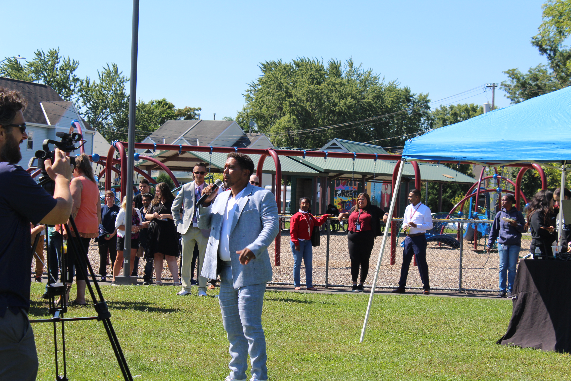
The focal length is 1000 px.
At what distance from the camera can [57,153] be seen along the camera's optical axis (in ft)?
18.0

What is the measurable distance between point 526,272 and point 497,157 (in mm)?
1589

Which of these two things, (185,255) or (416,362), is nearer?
(416,362)

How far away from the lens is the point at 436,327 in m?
13.1

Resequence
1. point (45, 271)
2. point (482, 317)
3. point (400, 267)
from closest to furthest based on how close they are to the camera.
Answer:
point (482, 317), point (45, 271), point (400, 267)

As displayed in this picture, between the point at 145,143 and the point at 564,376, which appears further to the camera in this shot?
the point at 145,143

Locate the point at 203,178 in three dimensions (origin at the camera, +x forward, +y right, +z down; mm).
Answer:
(15617, -1279, -185)

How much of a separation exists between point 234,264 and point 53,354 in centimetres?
243

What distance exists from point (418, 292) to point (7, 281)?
15.7 m

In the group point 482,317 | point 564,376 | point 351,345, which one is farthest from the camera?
point 482,317

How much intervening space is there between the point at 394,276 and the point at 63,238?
10945 millimetres

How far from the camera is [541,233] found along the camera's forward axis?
53.8 feet

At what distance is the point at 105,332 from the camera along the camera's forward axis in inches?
450

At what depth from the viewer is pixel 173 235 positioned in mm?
17891

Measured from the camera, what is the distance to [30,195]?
4738mm

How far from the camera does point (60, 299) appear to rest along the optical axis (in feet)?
21.1

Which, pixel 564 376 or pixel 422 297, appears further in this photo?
pixel 422 297

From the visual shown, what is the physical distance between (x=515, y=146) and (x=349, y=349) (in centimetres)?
298

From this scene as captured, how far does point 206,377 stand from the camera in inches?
345

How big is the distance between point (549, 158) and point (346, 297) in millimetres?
7041

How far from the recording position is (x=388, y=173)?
195 feet

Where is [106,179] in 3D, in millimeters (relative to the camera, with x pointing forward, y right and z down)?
(25844, -4617, -286)

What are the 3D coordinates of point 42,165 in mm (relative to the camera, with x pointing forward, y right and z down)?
(6105, -1484, -150)
